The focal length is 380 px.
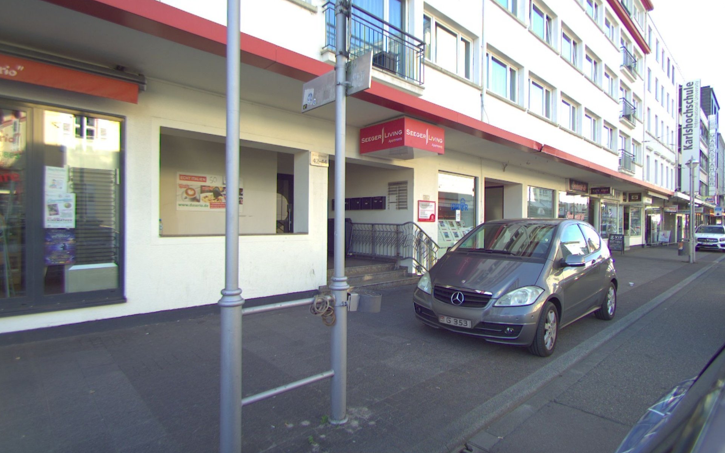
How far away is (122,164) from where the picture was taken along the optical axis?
4954 millimetres

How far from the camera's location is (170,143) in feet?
23.6

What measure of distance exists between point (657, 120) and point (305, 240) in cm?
3167

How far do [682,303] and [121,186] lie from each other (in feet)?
32.4

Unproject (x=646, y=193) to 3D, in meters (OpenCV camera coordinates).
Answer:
(16.02, -1.80, 21.39)

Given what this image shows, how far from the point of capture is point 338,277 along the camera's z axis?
7.70 metres

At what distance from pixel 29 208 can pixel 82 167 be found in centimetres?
76

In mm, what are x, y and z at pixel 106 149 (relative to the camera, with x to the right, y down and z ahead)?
(-3424, -997, 4980)

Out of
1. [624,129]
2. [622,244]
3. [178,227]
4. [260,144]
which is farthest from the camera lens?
[624,129]

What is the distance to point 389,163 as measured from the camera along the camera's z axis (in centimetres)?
872

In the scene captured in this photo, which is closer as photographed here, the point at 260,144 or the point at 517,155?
the point at 260,144

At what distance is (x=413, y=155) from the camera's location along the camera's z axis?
353 inches

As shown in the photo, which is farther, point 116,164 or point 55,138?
point 55,138

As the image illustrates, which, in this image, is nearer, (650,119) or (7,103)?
(7,103)

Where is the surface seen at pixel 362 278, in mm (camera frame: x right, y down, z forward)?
(-4, 1081, 8173)

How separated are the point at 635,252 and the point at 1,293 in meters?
24.0

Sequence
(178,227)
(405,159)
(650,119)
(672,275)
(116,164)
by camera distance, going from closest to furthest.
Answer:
1. (116,164)
2. (178,227)
3. (405,159)
4. (672,275)
5. (650,119)

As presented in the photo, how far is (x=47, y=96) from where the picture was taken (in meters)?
4.39

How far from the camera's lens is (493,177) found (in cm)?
1220

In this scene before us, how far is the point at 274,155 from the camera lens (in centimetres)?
1052

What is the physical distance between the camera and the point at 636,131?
23540mm

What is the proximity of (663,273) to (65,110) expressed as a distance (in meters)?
15.0

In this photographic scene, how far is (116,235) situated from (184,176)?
257cm
